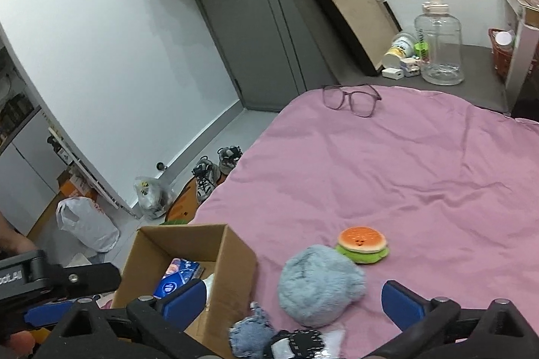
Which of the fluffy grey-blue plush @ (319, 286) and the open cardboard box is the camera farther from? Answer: open cardboard box
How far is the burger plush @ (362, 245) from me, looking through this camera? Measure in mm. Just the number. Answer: 325
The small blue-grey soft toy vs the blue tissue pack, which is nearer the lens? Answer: small blue-grey soft toy
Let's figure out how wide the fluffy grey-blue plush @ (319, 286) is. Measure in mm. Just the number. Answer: 88
